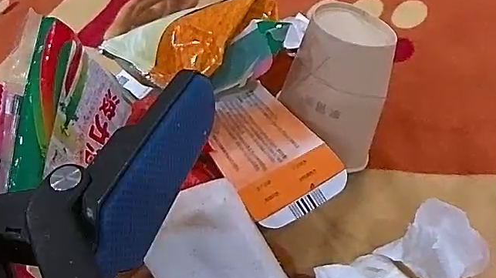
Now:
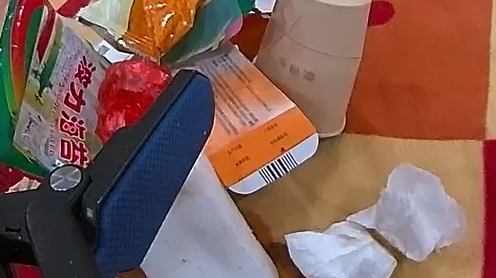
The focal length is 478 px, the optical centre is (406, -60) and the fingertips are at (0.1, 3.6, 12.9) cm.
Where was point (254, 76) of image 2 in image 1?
[279, 113]
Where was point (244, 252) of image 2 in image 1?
out of view
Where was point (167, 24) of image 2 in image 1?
[195, 61]
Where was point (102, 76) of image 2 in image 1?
[127, 110]
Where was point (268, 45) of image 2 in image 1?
[294, 83]
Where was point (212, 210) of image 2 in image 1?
[241, 243]
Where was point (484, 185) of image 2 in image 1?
out of view
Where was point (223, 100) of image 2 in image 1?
[250, 135]
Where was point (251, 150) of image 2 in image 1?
[281, 186]
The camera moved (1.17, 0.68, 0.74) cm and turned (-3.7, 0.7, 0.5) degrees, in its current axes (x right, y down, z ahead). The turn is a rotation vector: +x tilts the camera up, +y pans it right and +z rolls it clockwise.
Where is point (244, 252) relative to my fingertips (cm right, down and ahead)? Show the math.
Same point in image 1: out of view, so can't triangulate
Depth ≈ 18.3 cm
Right of the camera ≈ -7.7 cm
Down from the camera ≈ 14.9 cm
From the fingertips = (right, down, depth) − fingertips = (-7.7, 14.9, 18.3) − (0.1, 3.6, 12.9) = (-7.8, 11.3, 5.4) cm
Is that point where the fingertips would close? no
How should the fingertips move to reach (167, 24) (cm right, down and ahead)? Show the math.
Same point in image 1: (195, 61)
Lens distortion: too large to triangulate
Depth ≈ 23.2 cm
Right of the camera ≈ -12.9 cm
Down from the camera ≈ 4.5 cm
From the fingertips = (right, down, depth) − fingertips = (-12.9, 4.5, 23.2) − (0.1, 3.6, 12.9) = (-13.0, 0.9, 10.3) cm
Is that point where the fingertips would close? no
